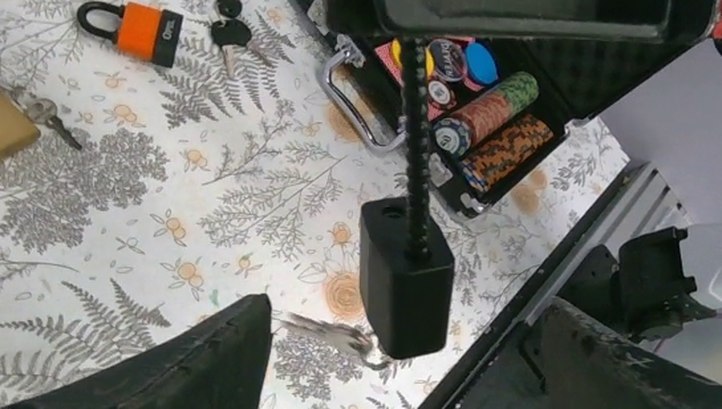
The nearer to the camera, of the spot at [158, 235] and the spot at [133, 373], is the spot at [133, 373].
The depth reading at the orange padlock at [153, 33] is 46.3 cm.
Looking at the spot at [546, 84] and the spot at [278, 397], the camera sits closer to the spot at [278, 397].
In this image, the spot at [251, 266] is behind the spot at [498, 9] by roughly 33.1 cm.
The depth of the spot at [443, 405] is 47.3 cm.
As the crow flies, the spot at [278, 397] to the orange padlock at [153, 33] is 29.4 cm.
